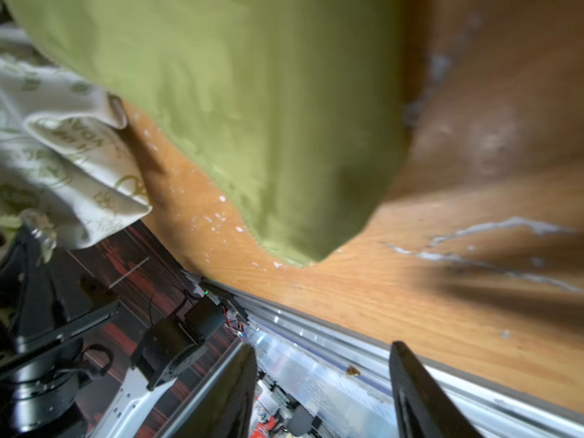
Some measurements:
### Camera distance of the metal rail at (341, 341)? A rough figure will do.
205 millimeters

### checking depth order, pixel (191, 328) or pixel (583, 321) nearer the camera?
pixel (583, 321)

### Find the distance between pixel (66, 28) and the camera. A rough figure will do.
130 millimeters

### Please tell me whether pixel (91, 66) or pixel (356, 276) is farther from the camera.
pixel (91, 66)

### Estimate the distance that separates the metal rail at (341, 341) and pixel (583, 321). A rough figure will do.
165 millimeters

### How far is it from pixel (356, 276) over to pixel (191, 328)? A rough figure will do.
421 millimeters

